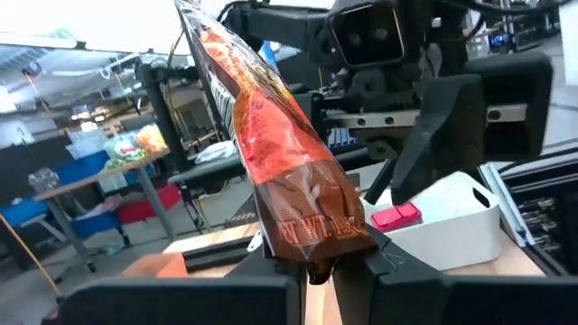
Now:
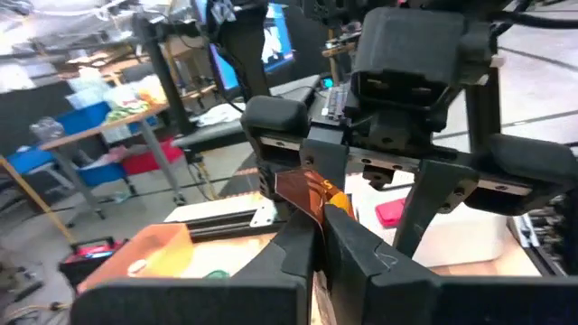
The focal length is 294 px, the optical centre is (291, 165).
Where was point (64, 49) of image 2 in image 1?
[68, 105]
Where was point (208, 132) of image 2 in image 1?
[205, 167]
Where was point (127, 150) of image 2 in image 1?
[123, 198]
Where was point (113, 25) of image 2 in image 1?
[115, 83]
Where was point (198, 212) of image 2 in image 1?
[194, 244]
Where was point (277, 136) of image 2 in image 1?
moved
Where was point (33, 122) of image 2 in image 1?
[32, 172]
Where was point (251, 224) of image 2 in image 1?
[248, 249]
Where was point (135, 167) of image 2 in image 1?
[131, 215]
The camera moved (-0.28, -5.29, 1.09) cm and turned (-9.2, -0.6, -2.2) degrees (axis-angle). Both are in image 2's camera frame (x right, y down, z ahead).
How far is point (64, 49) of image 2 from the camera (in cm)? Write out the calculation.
Match in image 1: (68, 105)
Lens distortion: small
Without the rotation = (68, 105) rotated by (9.2, 0.6, 2.2) degrees = (65, 45)
Disparity in y = 45 - 49 = -4 px, too small to triangulate
Depth by eye ≈ 426.5 cm
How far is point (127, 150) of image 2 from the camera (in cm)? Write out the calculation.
Match in image 1: (123, 198)
Lens distortion: small
Without the rotation = (123, 198) rotated by (9.2, 0.6, 2.2) degrees = (127, 144)
Disparity in y = 144 - 150 = -6 px, too small to triangulate
Depth by eye ≈ 349.5 cm
